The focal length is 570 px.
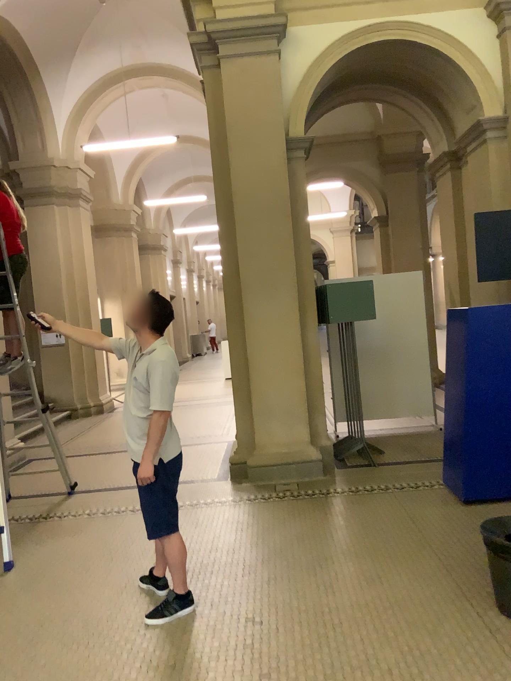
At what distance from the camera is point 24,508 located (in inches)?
186

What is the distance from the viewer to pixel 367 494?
458 cm

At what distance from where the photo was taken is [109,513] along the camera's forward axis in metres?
4.66

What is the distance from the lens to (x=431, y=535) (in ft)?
12.2

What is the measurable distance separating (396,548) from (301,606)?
89 centimetres

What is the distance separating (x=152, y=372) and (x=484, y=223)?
2.91 metres

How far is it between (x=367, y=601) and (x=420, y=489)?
1827 millimetres

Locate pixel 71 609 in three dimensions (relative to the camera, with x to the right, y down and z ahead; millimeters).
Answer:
(-1026, 1504, 3150)

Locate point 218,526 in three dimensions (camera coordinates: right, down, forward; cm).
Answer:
(-28, 139, 417)

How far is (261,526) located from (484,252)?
8.69 feet

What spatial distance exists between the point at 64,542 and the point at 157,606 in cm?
146

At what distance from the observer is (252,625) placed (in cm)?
281

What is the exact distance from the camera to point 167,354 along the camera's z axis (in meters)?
2.89

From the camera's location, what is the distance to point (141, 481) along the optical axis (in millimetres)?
2820

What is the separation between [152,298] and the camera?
2.97 m

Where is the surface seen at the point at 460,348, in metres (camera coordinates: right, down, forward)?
(1.54, 0.08, 4.27)

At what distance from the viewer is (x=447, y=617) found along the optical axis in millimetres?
2727
